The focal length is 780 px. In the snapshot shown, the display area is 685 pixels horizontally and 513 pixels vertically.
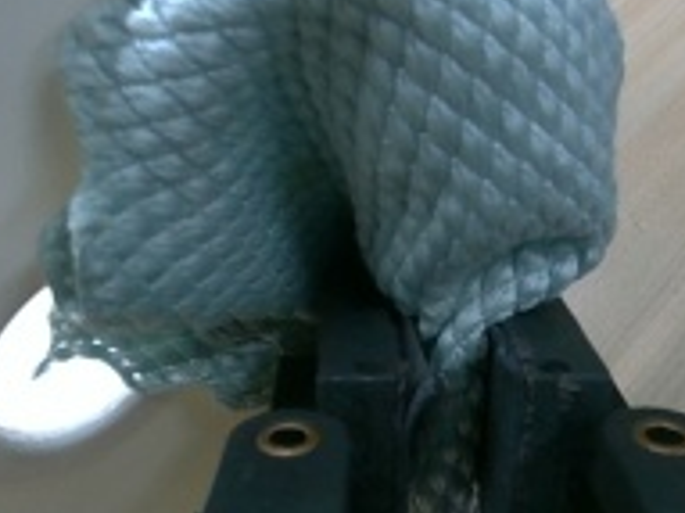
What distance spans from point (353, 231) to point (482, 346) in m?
0.022

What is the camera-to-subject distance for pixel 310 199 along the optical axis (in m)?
0.092

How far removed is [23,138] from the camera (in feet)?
0.268

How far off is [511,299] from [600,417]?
0.70 inches

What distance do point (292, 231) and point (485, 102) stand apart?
28 millimetres

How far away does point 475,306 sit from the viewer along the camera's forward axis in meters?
0.088

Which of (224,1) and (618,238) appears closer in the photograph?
(224,1)

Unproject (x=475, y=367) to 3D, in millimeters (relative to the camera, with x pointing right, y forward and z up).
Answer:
(15, 88, -13)

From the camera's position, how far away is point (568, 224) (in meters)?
0.087

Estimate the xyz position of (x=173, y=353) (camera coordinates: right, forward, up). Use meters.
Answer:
(-0.021, 0.097, -0.012)

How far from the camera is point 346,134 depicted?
8.4 centimetres

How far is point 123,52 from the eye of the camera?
3.08 inches

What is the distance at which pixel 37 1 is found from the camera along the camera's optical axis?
76 mm

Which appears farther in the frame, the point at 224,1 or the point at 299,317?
the point at 299,317

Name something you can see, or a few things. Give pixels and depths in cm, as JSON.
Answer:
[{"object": "cloth", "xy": [360, 134], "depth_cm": 8.3}]

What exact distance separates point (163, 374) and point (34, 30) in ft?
0.143

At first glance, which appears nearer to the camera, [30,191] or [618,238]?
[30,191]

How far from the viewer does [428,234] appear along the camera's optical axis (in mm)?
85
